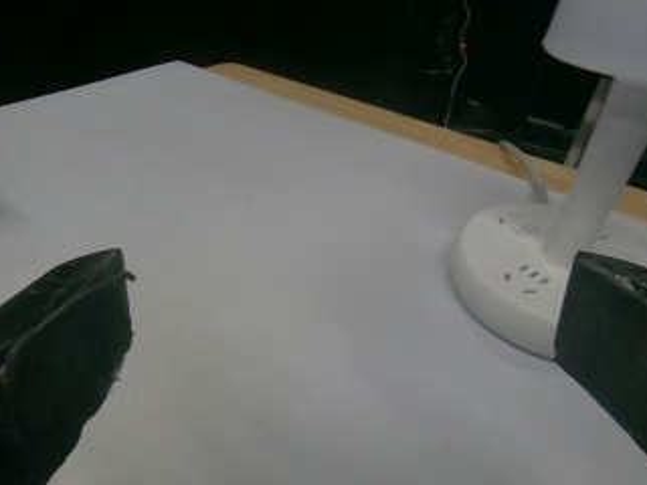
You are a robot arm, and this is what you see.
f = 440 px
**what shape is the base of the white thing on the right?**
round, like a thick disc

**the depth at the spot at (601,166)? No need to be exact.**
22 cm

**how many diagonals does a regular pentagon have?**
a regular pentagon has five diagonals.

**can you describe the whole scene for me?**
a white lamp with power sockets in its base stands on the right of a mostly bare white surface with a wooden edge. two dark gripper fingers reach in from the left and right sides. the background is very dark, with a thin cable hanging down and a small red light.

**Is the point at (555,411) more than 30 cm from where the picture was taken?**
no

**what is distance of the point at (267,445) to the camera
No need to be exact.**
19 cm

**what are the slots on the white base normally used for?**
plugging in electrical devices

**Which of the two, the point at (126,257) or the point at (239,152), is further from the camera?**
the point at (239,152)

